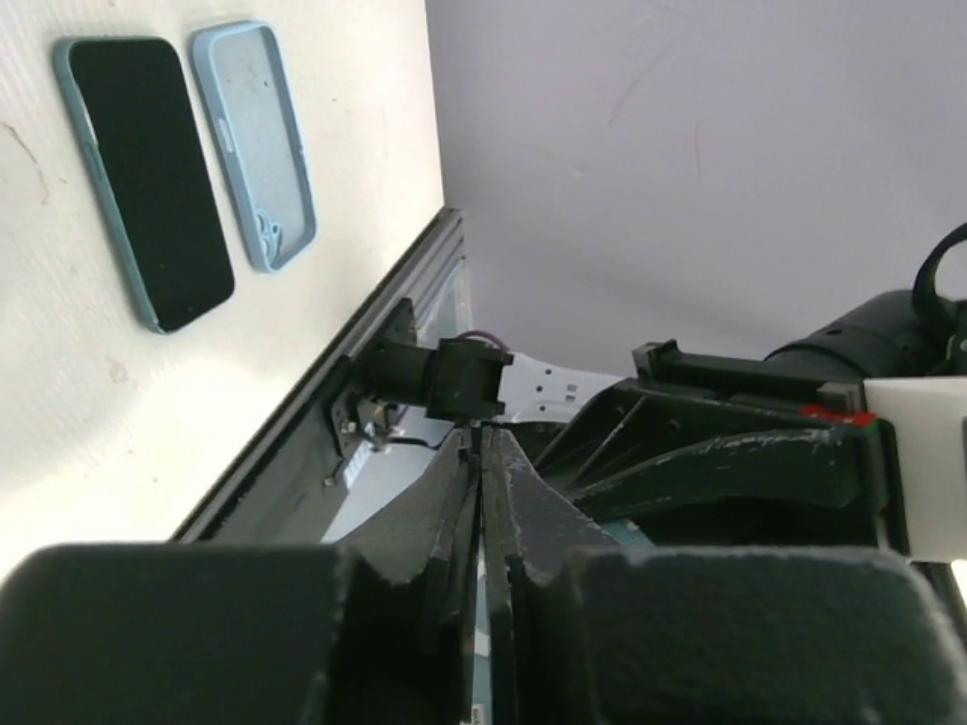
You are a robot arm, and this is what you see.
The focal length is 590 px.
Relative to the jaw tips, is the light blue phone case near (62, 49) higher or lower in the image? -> The light blue phone case near (62, 49) is higher in the image.
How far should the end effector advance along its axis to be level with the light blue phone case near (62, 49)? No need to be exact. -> About 19 cm, forward only.
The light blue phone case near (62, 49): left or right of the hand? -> The answer is left.
